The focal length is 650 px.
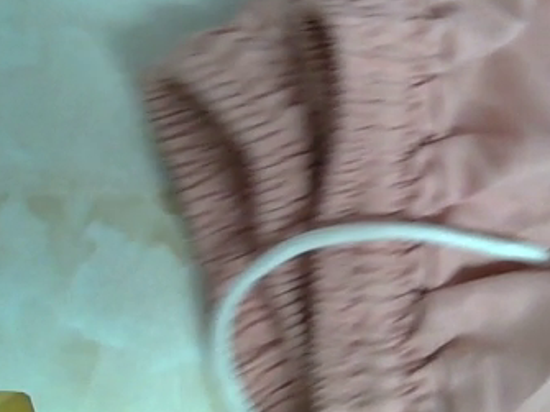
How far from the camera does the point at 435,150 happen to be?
7.76 inches

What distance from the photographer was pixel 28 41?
0.170 m

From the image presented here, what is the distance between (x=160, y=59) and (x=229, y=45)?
25 millimetres

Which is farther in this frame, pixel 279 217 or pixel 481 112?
pixel 481 112

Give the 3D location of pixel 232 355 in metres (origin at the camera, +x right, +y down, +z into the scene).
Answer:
(-0.012, 0.043, 0.191)

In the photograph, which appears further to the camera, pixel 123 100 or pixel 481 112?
pixel 481 112

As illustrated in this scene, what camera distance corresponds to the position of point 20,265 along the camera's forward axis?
0.161m

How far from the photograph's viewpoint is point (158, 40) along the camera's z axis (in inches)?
7.69

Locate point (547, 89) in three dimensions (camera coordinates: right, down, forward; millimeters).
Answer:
(96, -41, 219)

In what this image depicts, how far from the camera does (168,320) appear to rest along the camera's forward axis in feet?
0.603

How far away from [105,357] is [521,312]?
0.130 m

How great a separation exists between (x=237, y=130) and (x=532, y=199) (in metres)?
0.104

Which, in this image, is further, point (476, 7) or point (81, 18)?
point (476, 7)

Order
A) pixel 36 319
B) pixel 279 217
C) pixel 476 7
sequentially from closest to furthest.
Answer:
1. pixel 36 319
2. pixel 279 217
3. pixel 476 7

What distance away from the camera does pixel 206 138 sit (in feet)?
0.604

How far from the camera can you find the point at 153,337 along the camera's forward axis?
18.0 cm

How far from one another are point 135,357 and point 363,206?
74 mm

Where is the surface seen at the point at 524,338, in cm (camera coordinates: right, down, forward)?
(8.2, 4.4, 20.6)

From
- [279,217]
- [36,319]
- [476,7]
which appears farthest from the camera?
[476,7]

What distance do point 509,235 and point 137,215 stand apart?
12.0 centimetres

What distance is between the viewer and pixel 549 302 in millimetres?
210

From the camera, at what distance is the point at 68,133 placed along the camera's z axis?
17.3 centimetres

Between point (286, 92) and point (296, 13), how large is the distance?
2.2 cm
